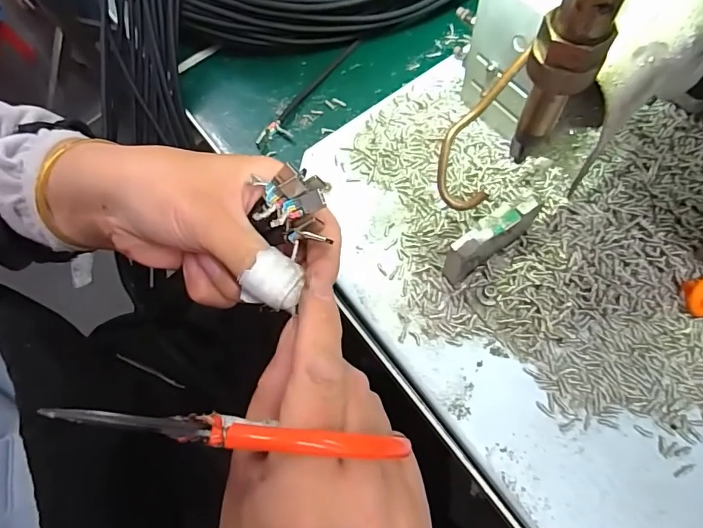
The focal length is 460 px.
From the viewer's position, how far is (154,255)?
0.702ft

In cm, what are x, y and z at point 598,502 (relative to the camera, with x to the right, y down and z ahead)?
(11.0, 10.6, 20.4)

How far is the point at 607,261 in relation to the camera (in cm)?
23.9

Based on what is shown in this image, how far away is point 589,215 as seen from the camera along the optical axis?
0.249m

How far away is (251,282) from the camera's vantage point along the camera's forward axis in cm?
18.2

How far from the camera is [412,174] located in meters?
0.273

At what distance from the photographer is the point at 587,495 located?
205 millimetres

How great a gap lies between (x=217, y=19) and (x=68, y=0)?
0.928m

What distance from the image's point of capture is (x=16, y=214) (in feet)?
0.731

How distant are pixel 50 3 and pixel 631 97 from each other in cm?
120.8

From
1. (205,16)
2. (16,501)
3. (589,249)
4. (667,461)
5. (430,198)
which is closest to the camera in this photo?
(16,501)

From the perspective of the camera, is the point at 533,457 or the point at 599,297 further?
the point at 599,297

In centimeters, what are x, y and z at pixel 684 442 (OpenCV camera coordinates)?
(15.3, 8.2, 21.1)

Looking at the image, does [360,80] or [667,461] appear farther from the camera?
[360,80]

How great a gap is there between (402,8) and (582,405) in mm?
265

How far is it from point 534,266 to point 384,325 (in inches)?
3.28

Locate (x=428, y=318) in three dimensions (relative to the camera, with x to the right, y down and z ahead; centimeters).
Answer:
(4.1, 2.9, 24.1)

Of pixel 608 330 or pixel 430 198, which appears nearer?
pixel 608 330

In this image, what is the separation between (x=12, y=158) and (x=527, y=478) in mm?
287

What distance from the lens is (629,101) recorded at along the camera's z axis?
0.150 metres

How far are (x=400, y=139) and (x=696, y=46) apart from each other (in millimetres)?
158

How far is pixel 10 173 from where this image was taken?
0.717 feet

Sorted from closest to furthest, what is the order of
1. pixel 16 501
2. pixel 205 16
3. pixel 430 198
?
pixel 16 501, pixel 430 198, pixel 205 16
